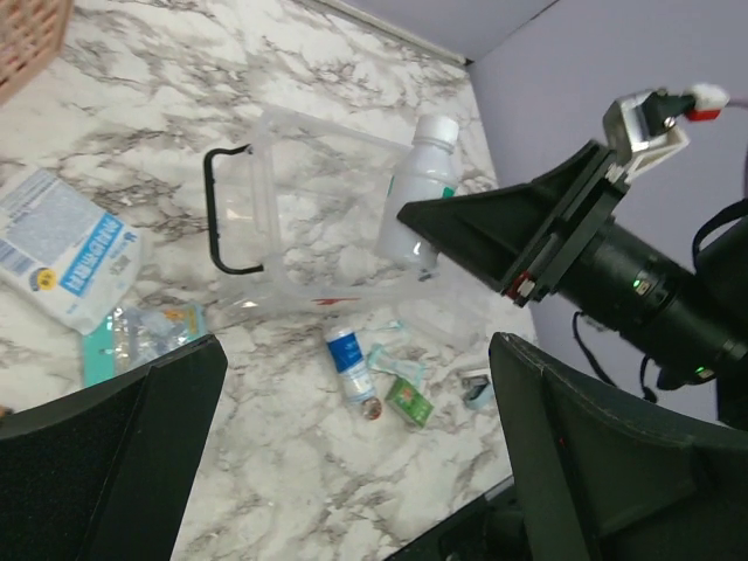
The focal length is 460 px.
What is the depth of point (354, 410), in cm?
51.5
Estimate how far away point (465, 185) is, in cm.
77.8
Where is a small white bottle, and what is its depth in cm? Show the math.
Position in the image: (424, 175)
Opposite edges: (401, 265), (442, 116)
Span in the image = √((442 − 401)² + (265 − 116)²) = 155 px
Real span ≈ 10.0 cm
Distance = focal length × real span / span in the image = 460 × 10.0 / 155 = 29.7 cm
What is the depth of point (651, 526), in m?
0.065
